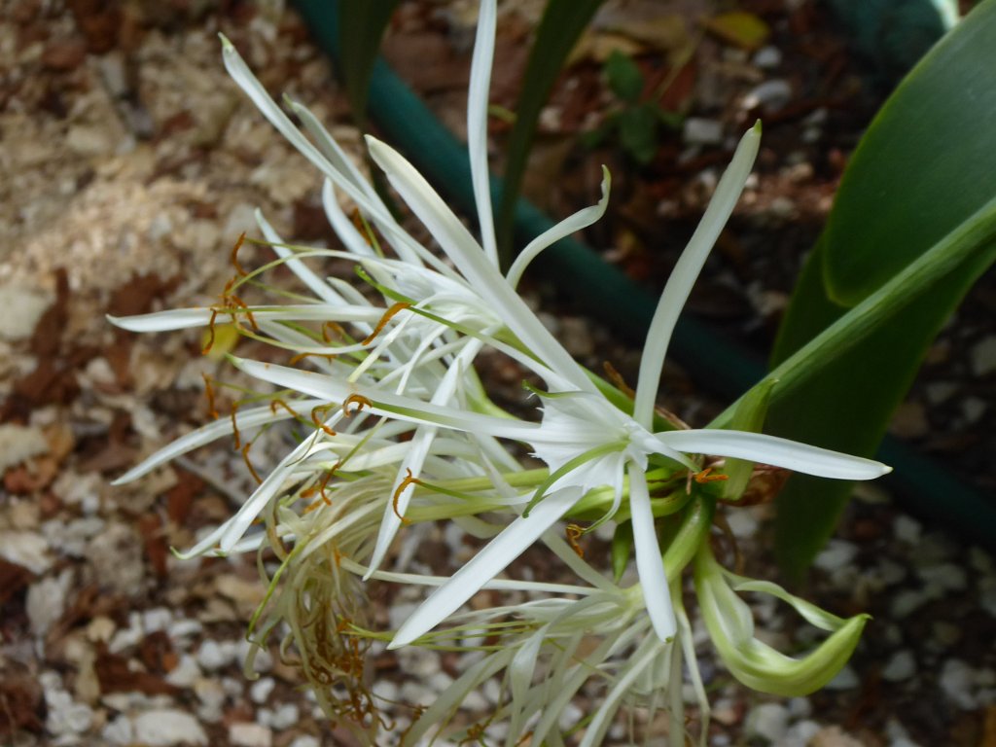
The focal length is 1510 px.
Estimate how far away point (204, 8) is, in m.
0.791
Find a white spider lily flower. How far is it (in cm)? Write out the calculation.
Location: (597, 420)
Opposite edges: (395, 154), (661, 639)
Apparent size = √((661 − 395)² + (639 − 154)²) = 553 px
Real size ≈ 14.5 cm
Depth = focal length × real size / apparent size = 1510 × 14.5 / 553 = 39.6 cm
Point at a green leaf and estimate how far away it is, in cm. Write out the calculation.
Location: (638, 132)
Opposite edges: (634, 107), (644, 164)
Apparent size = √((644 − 634)² + (164 − 107)²) = 58 px
Real size ≈ 2.7 cm
Depth = focal length × real size / apparent size = 1510 × 2.7 / 58 = 70.3 cm
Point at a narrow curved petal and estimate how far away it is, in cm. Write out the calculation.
Location: (690, 272)
Opposite edges: (632, 415), (758, 123)
Apparent size = √((758 − 632)² + (415 − 123)²) = 318 px
Real size ≈ 8.2 cm
Depth = focal length × real size / apparent size = 1510 × 8.2 / 318 = 38.9 cm
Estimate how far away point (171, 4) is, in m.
0.785
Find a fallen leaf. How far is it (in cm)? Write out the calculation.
Location: (739, 29)
Opposite edges: (704, 22), (770, 35)
Apparent size = √((770 − 704)² + (35 − 22)²) = 67 px
Real size ≈ 3.3 cm
Depth = focal length × real size / apparent size = 1510 × 3.3 / 67 = 74.4 cm
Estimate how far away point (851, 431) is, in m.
0.462
